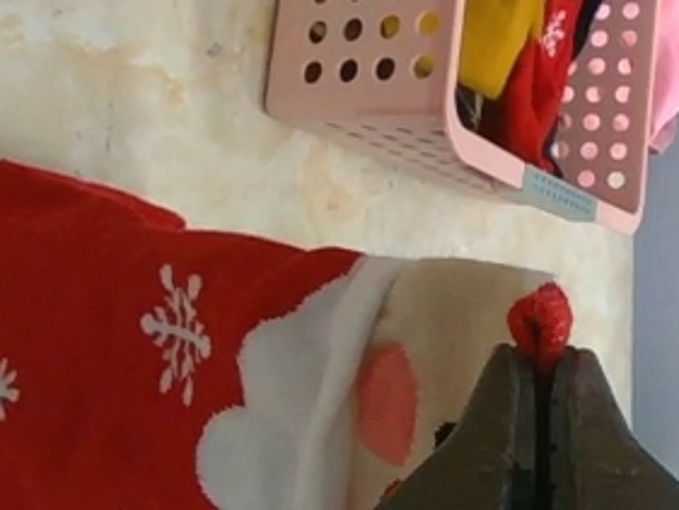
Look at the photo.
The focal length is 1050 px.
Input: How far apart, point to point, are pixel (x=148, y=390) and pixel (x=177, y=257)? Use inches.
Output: 0.9 inches
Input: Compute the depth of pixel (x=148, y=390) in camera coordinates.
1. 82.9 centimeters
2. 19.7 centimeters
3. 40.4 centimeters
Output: 2.
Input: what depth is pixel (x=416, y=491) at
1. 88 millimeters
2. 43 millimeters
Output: 1.
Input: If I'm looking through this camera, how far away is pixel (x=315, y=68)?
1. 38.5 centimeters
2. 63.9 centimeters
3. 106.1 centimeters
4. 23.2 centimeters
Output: 1.
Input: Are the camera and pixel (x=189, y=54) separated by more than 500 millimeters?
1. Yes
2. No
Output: 2.
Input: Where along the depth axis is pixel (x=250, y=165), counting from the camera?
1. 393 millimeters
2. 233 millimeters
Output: 1.
